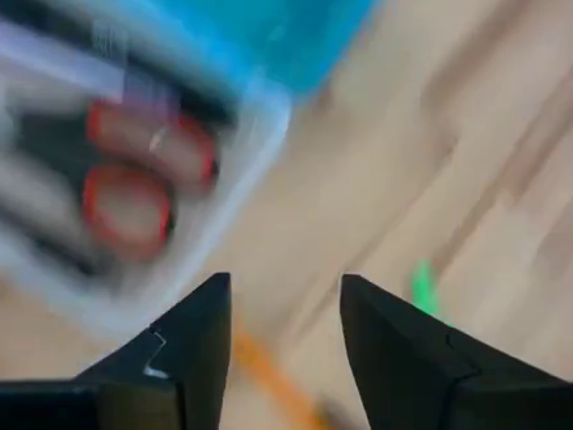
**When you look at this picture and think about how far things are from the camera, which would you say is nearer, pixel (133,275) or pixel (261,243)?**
pixel (133,275)

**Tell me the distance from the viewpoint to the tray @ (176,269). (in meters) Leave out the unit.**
0.215

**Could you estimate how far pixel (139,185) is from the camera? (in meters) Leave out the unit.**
0.208

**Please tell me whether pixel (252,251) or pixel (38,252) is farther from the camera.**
pixel (252,251)

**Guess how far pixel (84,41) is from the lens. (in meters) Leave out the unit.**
0.208

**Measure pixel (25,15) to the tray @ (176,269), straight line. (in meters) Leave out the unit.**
0.150

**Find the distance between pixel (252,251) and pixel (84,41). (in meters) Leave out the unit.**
0.140

